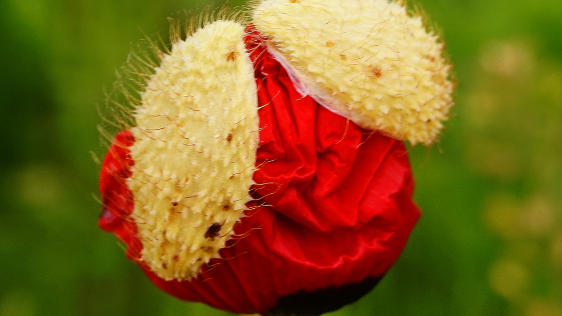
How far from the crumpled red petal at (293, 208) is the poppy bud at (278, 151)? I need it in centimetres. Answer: Roughly 0.4 cm.
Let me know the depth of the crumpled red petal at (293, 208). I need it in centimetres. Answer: Roughly 9.4 cm.
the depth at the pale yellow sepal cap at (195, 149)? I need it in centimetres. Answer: Roughly 9.0 cm.
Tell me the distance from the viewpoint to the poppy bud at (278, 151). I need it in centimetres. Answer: Roughly 9.4 cm.
